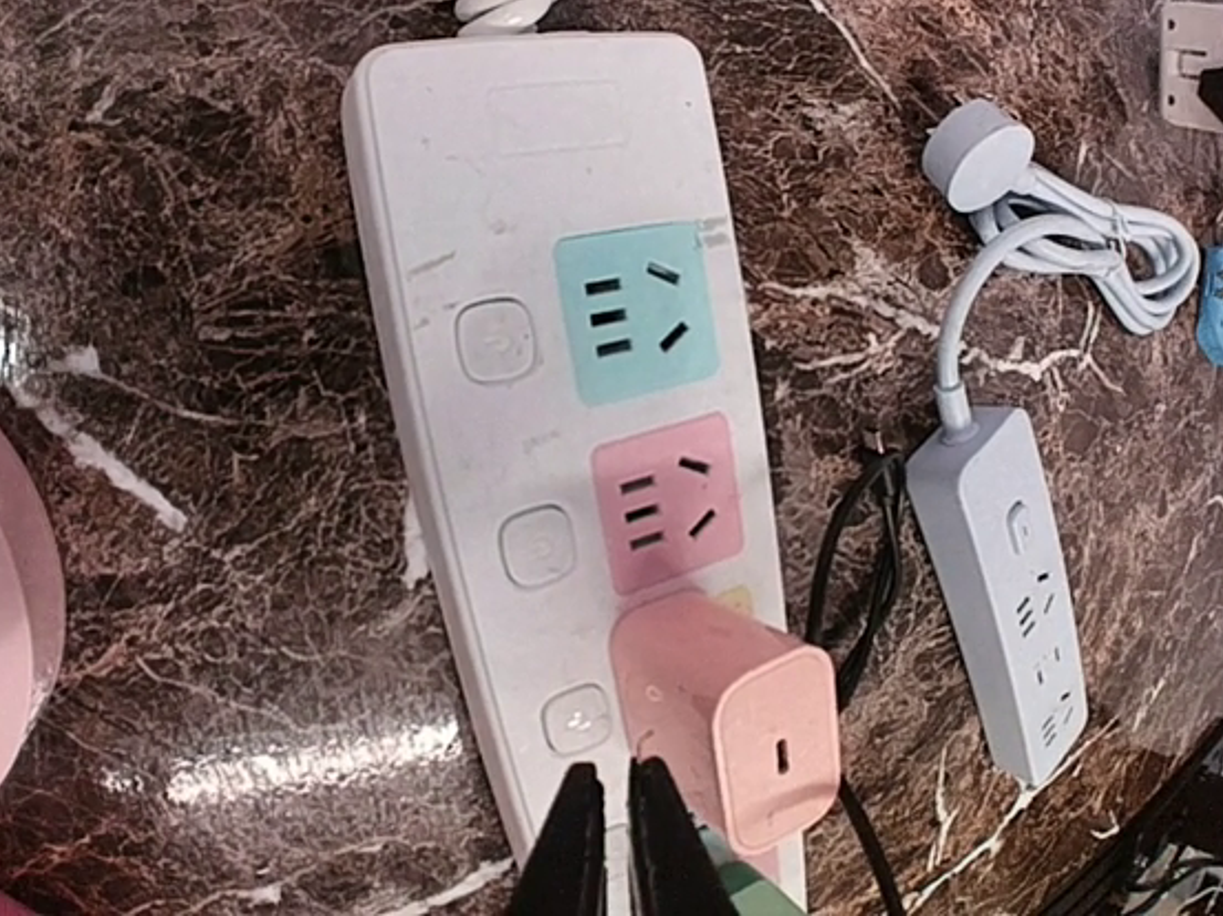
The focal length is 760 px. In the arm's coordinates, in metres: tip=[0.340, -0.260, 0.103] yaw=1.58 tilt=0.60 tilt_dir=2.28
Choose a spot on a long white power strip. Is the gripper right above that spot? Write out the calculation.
Long white power strip: pixel (507, 231)
Spot straight below the gripper: (481, 649)
Offset right in the image ≈ 0.008 m
Offset up in the image ≈ 0.082 m
Image right, in the arm's axes = (cos(yaw), sin(yaw)) = (cos(1.58), sin(1.58)) = (-0.009, 1.000)
Image up, in the arm's axes = (-sin(yaw), cos(yaw)) = (-1.000, -0.009)
Move = offset right × image right + offset up × image up = 0.008 × (-0.009, 1.000) + 0.082 × (-1.000, -0.009) = (-0.082, 0.007) m
Goal = tip + move = (0.340, -0.260) + (-0.082, 0.007) = (0.258, -0.253) m
Distance to move = √((-0.082)² + 0.007²) = 0.082 m
Lined up (within 0.02 m)? 0.082 ≥ 0.02, so no
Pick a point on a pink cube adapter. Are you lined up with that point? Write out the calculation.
Pink cube adapter: pixel (730, 735)
Spot straight below the gripper: (481, 649)
Offset right in the image ≈ 0.030 m
Offset up in the image ≈ -0.008 m
Image right, in the arm's axes = (cos(yaw), sin(yaw)) = (cos(1.58), sin(1.58)) = (-0.009, 1.000)
Image up, in the arm's axes = (-sin(yaw), cos(yaw)) = (-1.000, -0.009)
Move = offset right × image right + offset up × image up = 0.030 × (-0.009, 1.000) + (-0.008) × (-1.000, -0.009) = (0.008, 0.030) m
Goal = tip + move = (0.340, -0.260) + (0.008, 0.030) = (0.348, -0.230) m
Distance to move = √(0.008² + 0.030²) = 0.031 m
Lined up (within 0.02 m)? 0.031 ≥ 0.02, so no
